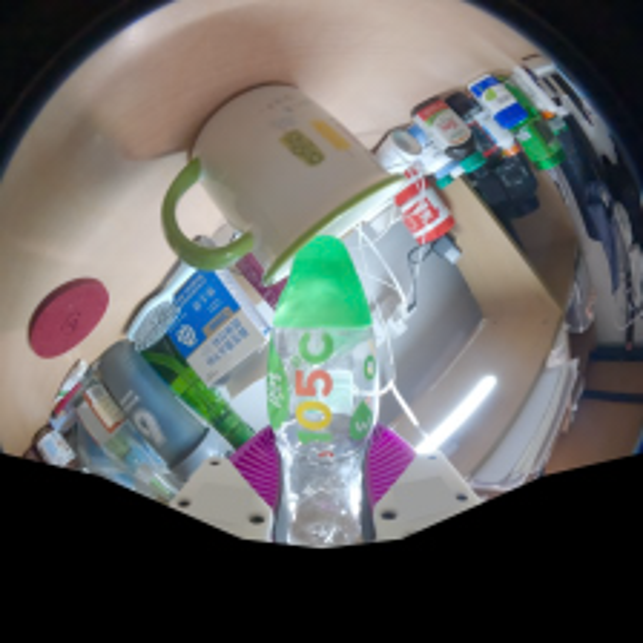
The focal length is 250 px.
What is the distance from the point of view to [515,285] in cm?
41.5

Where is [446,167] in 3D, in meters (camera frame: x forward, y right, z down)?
(0.294, 0.190, -0.232)

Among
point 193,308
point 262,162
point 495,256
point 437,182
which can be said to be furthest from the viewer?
point 495,256

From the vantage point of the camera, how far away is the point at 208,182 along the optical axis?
0.335 feet

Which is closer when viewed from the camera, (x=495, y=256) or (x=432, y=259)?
(x=495, y=256)

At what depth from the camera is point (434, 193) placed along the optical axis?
40.7 cm

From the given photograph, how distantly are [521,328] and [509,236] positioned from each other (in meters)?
0.195

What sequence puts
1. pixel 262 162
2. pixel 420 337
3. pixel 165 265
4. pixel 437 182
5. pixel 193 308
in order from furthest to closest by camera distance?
pixel 420 337 → pixel 437 182 → pixel 193 308 → pixel 165 265 → pixel 262 162

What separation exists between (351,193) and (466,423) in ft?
1.286

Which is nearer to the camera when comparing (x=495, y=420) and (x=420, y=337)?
(x=495, y=420)

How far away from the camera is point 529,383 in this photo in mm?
293

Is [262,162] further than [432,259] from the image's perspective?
No

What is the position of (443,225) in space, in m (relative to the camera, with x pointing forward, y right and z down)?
(0.417, 0.233, -0.182)

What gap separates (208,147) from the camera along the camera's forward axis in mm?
93

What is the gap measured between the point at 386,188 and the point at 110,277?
0.199 m

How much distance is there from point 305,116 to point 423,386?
69.3 cm

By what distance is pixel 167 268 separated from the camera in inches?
8.62

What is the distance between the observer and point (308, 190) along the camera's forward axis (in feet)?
0.295

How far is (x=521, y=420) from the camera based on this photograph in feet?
0.849

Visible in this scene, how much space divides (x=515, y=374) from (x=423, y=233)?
1.042 feet

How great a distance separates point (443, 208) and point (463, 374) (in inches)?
13.48

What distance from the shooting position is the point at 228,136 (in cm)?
8.9

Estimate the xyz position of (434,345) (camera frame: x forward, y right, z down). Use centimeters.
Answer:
(65.9, 32.0, 7.2)
